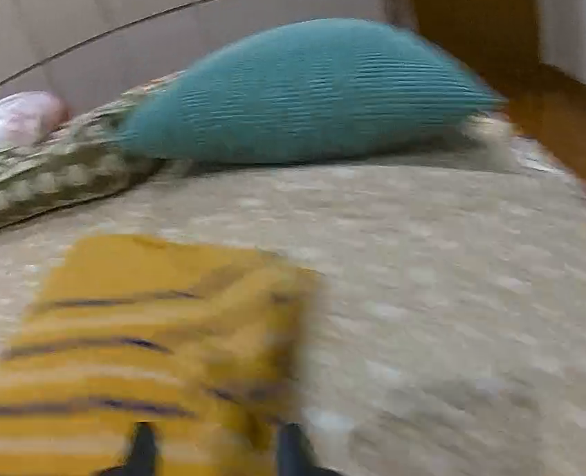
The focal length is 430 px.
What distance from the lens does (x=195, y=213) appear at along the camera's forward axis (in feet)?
1.43

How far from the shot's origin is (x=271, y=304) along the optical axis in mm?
244

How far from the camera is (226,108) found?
441 millimetres

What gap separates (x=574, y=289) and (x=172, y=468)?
0.28 m

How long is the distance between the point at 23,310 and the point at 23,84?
213.7cm

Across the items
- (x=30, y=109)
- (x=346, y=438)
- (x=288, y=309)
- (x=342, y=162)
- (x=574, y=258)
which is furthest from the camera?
(x=30, y=109)

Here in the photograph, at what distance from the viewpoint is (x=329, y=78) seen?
0.43 meters

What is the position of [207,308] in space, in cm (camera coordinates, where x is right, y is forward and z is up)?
(-4.7, 22.8, -3.9)

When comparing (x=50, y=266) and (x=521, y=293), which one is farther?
(x=50, y=266)

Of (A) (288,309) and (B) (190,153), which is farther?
(B) (190,153)

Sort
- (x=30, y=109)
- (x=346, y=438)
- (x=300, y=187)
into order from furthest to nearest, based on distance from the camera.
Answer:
(x=30, y=109) > (x=300, y=187) > (x=346, y=438)

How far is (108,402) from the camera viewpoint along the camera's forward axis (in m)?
0.18

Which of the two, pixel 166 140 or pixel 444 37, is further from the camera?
pixel 444 37

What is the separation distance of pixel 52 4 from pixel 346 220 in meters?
2.14

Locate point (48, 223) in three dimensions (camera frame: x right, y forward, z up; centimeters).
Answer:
(-34.4, 53.5, 3.2)

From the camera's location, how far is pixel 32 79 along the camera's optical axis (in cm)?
188.3

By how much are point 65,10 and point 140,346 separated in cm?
218.9

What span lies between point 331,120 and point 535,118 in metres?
2.00

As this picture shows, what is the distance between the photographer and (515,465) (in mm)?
169

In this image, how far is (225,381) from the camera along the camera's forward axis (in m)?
0.18

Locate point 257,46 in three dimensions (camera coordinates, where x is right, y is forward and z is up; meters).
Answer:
(-0.033, 0.482, 0.236)

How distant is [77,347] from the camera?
0.21 metres

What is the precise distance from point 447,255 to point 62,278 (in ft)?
0.97
